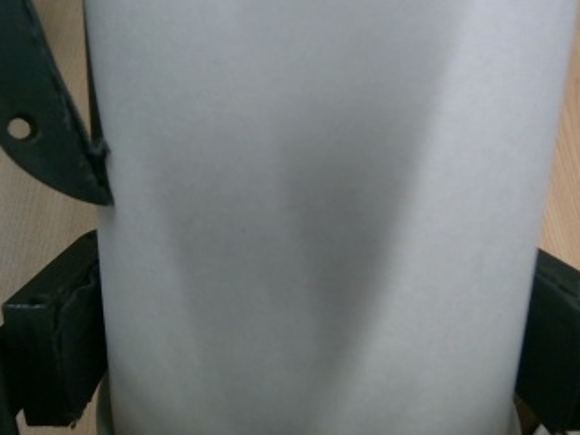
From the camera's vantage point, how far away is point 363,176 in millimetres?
47

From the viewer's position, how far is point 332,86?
0.142 ft

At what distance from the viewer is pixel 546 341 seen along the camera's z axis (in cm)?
7.0

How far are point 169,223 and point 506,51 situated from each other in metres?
0.045

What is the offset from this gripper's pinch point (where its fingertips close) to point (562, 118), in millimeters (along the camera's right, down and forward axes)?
(164, -66, 138)

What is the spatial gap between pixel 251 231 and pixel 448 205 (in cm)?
2.4

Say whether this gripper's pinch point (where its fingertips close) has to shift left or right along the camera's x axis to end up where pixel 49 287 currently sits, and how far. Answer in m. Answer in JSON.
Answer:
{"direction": "left", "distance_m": 0.040}

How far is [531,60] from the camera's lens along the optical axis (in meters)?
0.048

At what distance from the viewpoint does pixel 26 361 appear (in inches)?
2.38

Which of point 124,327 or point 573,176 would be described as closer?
point 124,327

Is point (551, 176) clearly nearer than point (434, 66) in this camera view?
No

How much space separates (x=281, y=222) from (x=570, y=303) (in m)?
0.049

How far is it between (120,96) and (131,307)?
0.031m

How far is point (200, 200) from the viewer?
4.9cm

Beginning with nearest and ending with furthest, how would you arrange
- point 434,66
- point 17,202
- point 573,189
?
point 434,66 < point 17,202 < point 573,189

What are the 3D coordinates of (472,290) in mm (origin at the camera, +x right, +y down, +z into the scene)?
(24, 10, 55)

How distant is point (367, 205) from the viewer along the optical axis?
48 millimetres

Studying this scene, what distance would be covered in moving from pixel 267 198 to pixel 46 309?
0.041 m

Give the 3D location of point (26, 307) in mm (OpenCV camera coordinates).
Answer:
(-41, 14, 58)

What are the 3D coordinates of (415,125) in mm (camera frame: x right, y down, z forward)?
(14, -10, 46)

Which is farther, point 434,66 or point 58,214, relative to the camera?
point 58,214

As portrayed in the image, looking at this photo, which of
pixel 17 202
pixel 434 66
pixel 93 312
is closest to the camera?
pixel 434 66

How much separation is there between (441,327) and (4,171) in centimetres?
17.2

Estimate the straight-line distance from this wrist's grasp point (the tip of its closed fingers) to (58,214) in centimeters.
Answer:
10.0

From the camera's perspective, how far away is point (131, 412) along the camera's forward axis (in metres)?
0.066

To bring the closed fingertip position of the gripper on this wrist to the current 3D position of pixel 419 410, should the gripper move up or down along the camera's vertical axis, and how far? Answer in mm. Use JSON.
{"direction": "down", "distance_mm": 22}

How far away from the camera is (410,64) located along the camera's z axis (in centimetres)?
4.3
